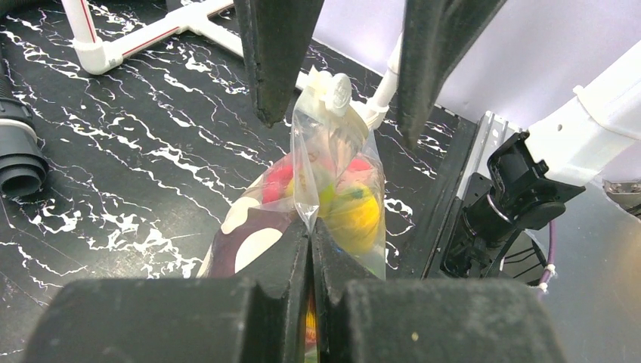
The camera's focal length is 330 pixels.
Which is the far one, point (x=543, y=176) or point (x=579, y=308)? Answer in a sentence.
Point (x=579, y=308) is the more distant one.
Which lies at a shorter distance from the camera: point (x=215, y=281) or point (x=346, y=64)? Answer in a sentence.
The nearer one is point (x=215, y=281).
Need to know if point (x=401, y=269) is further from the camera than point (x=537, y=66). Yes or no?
No.
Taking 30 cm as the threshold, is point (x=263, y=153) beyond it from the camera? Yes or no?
Yes.
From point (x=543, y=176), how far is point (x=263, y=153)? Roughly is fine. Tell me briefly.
Roughly 33 cm.
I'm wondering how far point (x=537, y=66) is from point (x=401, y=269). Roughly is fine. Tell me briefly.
About 44 cm, straight-line.
